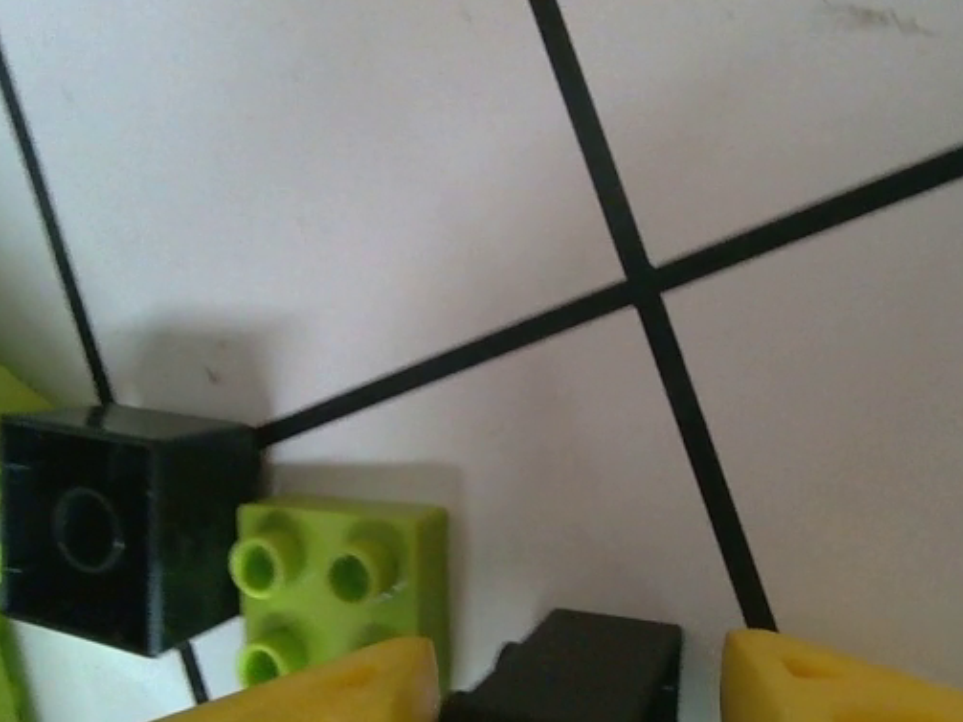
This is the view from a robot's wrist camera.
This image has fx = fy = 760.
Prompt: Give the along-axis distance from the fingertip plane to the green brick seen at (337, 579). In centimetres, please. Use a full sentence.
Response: Projected onto the approach axis, the distance from the fingertips to the green brick seen at (337, 579) comes to 1.8 cm.

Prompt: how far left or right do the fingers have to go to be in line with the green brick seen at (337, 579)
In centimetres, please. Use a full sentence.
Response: Relative to the jaws, the side-to-side position of the green brick seen at (337, 579) is 3.4 cm left.

